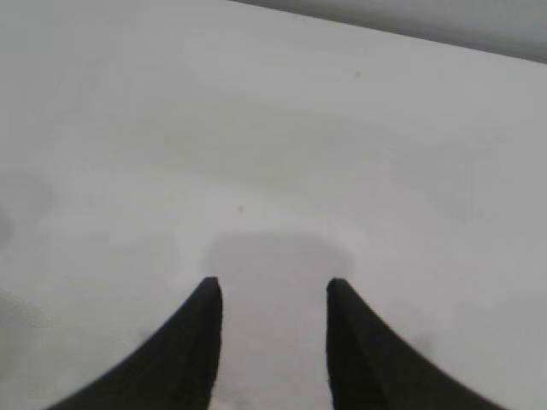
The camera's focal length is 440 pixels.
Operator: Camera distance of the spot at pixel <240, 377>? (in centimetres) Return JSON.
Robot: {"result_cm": 23.3}
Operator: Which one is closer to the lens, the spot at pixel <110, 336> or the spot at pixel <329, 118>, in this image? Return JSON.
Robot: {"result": "spot at pixel <110, 336>"}
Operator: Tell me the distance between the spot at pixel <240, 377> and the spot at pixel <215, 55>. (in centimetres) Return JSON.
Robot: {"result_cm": 20.1}
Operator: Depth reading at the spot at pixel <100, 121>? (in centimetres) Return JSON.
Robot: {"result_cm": 27.2}
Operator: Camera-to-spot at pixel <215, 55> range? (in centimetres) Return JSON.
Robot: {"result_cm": 29.5}
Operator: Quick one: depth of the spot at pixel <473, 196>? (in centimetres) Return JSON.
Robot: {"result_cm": 26.3}
